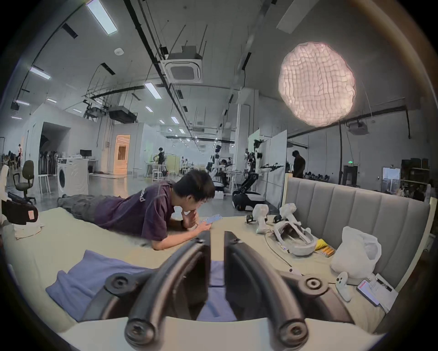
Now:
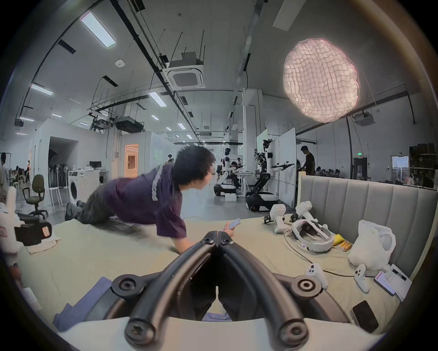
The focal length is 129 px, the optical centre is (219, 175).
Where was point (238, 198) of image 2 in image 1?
[226, 196]
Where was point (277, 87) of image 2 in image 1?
[273, 88]
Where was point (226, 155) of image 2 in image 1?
[217, 152]
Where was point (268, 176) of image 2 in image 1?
[256, 176]
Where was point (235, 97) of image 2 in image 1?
[231, 95]
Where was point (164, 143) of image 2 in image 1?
[156, 135]
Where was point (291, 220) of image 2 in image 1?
[274, 221]
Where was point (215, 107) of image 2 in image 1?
[210, 104]
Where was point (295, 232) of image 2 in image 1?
[277, 233]
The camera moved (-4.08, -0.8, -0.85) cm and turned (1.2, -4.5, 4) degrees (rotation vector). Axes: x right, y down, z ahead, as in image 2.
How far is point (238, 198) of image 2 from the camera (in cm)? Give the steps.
In image 1: (226, 196)
Lens distortion: small
Corrected for the turn = (226, 196) rotated by (-1.2, 4.5, -4) degrees = (238, 198)
Shift in x = 238 - 238 = 0 px, too small to triangulate
Depth by eye: about 378.0 cm
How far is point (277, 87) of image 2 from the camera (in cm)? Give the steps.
In image 1: (273, 88)
Lens distortion: too large to triangulate
Depth by eye: about 498.8 cm
